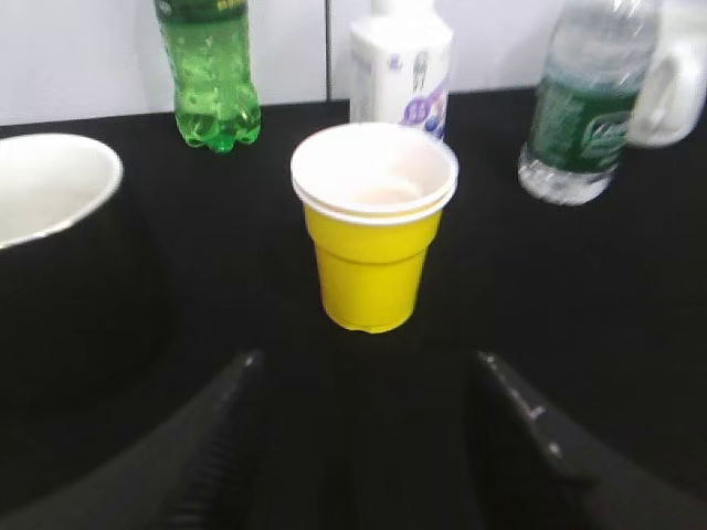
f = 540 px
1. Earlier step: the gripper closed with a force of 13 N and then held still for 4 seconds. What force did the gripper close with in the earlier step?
A force of 13 N
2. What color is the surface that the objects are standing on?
Black
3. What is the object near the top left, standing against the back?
It is a green plastic bottle.
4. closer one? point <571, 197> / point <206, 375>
Point <206, 375> is closer.
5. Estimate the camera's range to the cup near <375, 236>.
About 20.8 cm.
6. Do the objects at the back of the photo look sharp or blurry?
Blurry
